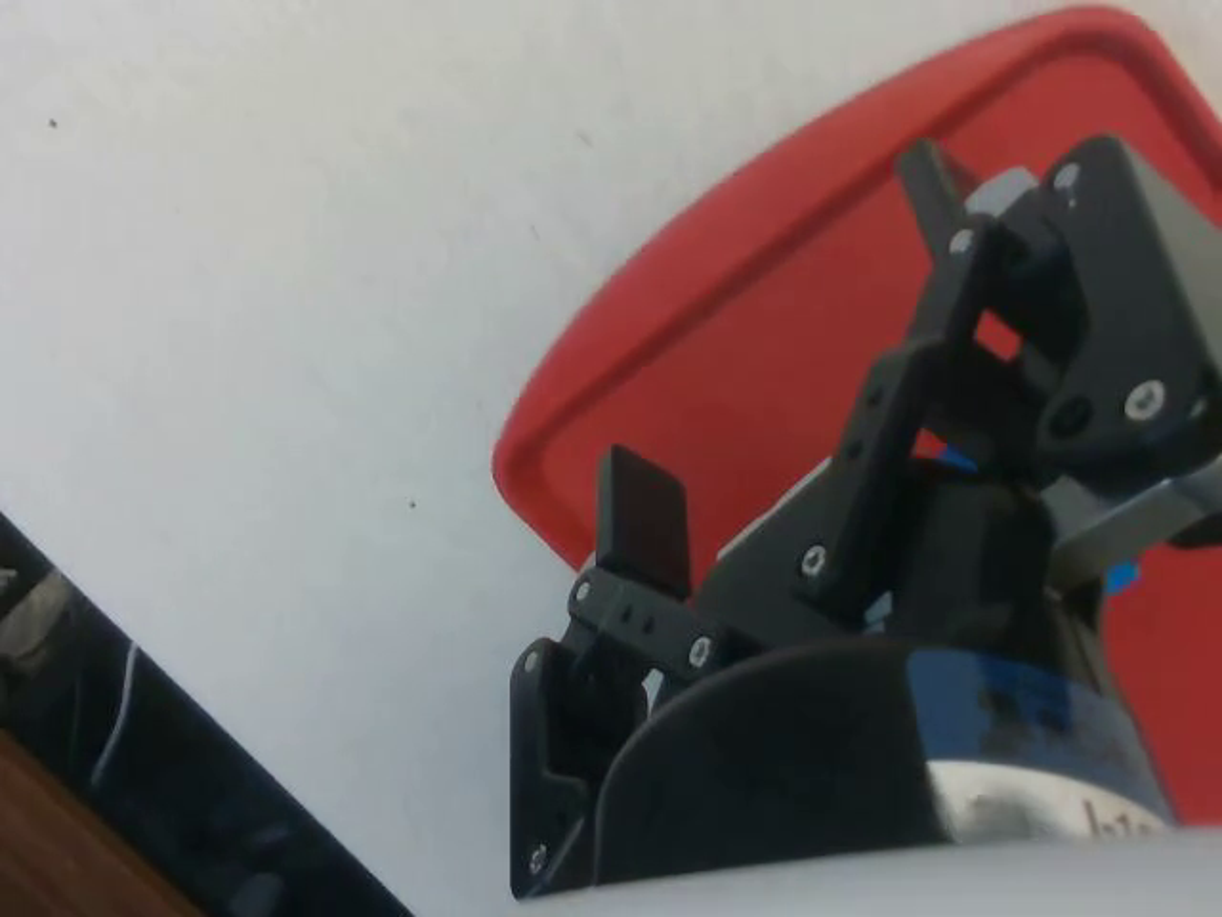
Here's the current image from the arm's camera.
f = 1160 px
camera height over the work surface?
The camera is at 0.355 m.

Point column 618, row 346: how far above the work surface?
Its height is 0.029 m.

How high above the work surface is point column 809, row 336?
It's 0.000 m up.

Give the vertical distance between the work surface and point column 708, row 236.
Its height is 0.031 m.

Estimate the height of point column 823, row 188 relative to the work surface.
Its height is 0.028 m.

